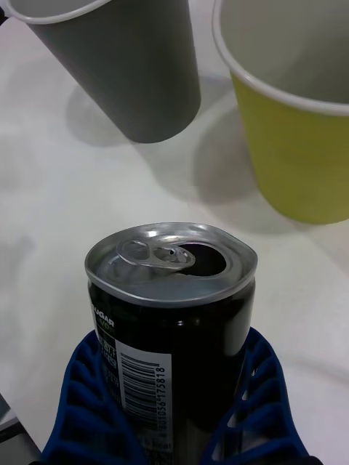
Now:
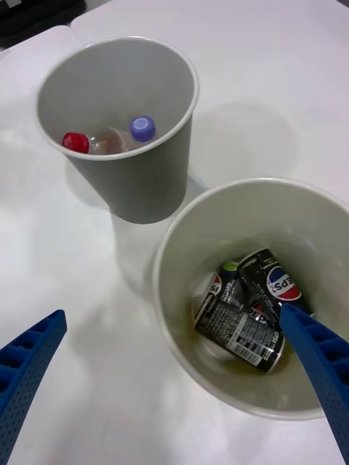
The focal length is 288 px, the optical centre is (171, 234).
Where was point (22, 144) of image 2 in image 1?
[17, 128]
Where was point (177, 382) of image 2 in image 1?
[281, 267]
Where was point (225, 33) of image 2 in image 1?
out of view
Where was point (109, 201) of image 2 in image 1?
[125, 113]
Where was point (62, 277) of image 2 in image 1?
[107, 223]
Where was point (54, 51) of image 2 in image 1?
[13, 39]
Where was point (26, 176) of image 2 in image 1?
[32, 153]
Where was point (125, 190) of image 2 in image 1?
[138, 73]
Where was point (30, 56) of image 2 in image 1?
out of view
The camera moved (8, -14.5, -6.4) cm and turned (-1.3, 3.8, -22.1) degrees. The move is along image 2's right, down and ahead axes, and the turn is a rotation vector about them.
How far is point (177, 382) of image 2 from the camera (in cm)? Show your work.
Same point in image 1: (281, 267)
Lens distortion: small
With the camera's turn undone = (281, 267) rotated by (1.3, -3.8, 22.1) degrees = (241, 294)
Shift in y = 294 - 382 = -88 px
Pixels from centre = 294 - 234 = 60 px
Depth = (focal length * move down - pixels from centre * move ahead) / shift = (288 * (-14.5) - 60 * (-6.4)) / (-88) = (-4176 - (-384)) / (-88) = -3792 / (-88) = 43.1 cm
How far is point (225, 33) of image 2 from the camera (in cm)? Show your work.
Same point in image 1: out of view, so can't triangulate
Estimated depth ≈ 71.4 cm
